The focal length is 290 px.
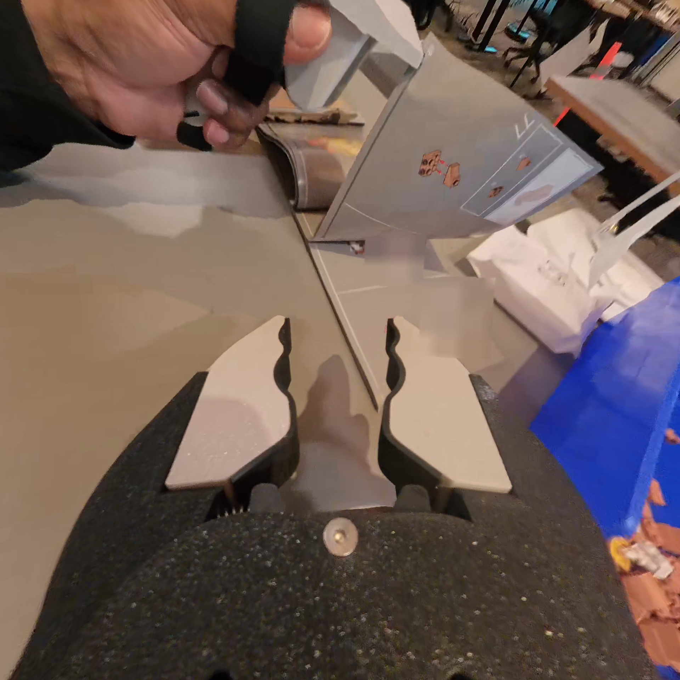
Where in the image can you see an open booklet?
(368, 294)

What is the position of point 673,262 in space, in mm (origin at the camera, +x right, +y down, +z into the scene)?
(2724, -631, 2328)

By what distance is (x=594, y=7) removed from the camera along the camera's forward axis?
102.11 inches

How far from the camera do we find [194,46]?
0.448 ft

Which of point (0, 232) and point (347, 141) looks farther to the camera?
point (347, 141)

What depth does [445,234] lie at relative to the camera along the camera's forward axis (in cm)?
24.1

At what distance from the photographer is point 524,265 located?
270 mm

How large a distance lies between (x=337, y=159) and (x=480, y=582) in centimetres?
28.0

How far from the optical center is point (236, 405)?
79 millimetres

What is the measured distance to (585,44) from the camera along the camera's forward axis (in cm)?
271.9

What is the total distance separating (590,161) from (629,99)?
2020 millimetres

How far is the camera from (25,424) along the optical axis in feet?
0.462

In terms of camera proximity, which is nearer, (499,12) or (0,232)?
(0,232)

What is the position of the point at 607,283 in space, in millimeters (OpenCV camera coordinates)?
(306, -65, 327)

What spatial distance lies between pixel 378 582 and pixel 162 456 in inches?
2.08

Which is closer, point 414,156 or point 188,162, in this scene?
point 414,156

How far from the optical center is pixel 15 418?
14.1 cm

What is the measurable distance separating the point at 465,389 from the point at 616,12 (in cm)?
493.9
